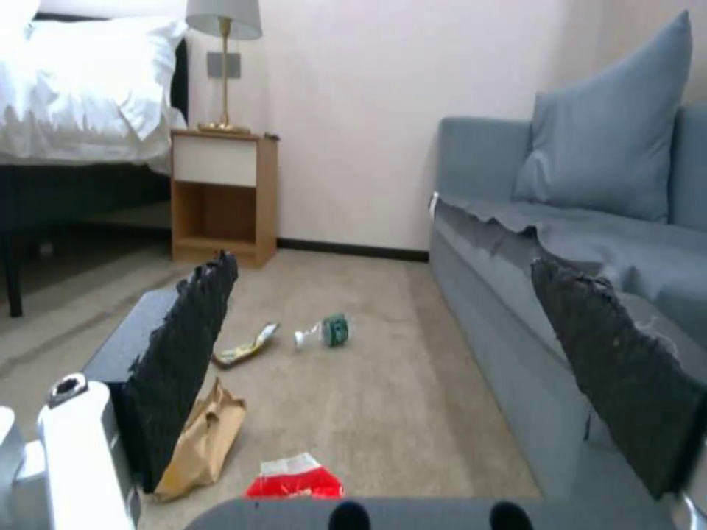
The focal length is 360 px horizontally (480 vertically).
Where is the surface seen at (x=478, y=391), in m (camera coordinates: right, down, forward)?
(0.303, 0.228, 0.867)

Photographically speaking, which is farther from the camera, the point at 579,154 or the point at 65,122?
the point at 579,154

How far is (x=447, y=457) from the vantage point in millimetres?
671

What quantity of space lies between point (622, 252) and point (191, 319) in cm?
57.4

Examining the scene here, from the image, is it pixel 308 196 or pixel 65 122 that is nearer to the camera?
pixel 65 122

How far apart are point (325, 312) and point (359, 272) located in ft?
1.609

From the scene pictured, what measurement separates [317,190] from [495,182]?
91.0 centimetres

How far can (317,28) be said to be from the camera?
6.040 ft

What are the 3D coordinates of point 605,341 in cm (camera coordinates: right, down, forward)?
(6.4, 1.4, 9.1)

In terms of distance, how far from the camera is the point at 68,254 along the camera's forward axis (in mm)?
1607

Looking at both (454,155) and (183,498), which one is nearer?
(183,498)

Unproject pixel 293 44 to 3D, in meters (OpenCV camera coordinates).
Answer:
(-0.312, -0.869, 1.859)

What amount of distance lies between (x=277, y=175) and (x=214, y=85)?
50.8 cm

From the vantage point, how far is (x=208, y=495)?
552mm

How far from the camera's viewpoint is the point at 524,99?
1.826 metres

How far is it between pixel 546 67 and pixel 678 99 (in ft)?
2.532

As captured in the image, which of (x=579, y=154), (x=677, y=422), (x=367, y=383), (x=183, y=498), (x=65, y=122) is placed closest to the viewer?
(x=677, y=422)

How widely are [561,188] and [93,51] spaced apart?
6.870 feet

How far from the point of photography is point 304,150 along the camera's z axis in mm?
1924

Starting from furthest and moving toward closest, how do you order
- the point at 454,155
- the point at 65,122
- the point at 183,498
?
the point at 454,155 → the point at 65,122 → the point at 183,498

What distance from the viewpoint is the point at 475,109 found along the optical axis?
1.849 meters

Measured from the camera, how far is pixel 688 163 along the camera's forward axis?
3.574ft

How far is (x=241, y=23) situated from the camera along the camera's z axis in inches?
61.44
